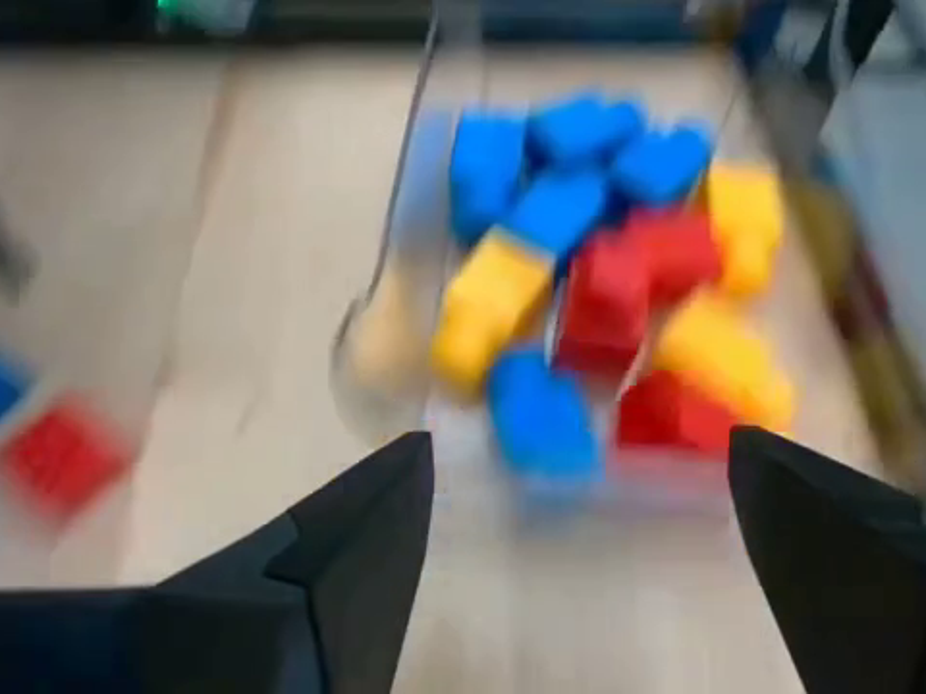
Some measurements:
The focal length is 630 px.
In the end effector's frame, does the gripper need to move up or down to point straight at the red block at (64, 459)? Down.
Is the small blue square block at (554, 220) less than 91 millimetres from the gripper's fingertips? No.
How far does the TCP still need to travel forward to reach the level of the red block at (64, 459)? Approx. 99 millimetres.
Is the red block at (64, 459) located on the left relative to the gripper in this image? Yes.
